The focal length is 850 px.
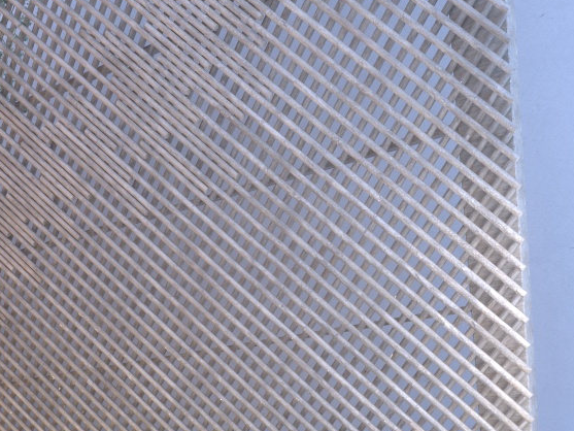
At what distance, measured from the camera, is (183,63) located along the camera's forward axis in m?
5.05

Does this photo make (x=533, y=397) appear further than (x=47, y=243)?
No

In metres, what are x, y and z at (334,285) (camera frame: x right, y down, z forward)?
(0.24, 0.33, 4.60)

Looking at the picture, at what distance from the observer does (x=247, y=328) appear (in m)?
4.86

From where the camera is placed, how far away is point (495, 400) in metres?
4.14

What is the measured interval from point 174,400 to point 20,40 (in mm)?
2182

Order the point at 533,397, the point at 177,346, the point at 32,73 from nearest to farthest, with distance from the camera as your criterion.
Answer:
the point at 533,397, the point at 177,346, the point at 32,73

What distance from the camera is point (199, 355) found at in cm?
497

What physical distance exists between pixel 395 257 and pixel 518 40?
149 centimetres

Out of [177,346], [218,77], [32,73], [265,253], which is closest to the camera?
[265,253]

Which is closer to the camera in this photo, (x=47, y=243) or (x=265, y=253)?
(x=265, y=253)

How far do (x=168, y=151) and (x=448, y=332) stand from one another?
183cm

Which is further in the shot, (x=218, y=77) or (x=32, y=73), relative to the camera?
(x=218, y=77)

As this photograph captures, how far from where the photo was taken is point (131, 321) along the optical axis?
22.9 feet

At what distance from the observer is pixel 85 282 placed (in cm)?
538

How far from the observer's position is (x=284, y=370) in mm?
4661

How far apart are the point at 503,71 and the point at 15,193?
9.64 feet

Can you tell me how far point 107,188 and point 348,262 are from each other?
157cm

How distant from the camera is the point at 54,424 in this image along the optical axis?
5.58 metres

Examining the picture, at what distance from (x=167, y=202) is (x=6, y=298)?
142cm

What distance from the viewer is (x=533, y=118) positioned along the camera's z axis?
5176 mm

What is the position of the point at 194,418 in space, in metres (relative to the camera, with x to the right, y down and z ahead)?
(-0.53, 1.09, 4.96)

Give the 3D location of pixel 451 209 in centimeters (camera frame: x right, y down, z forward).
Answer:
(75, -1, 427)
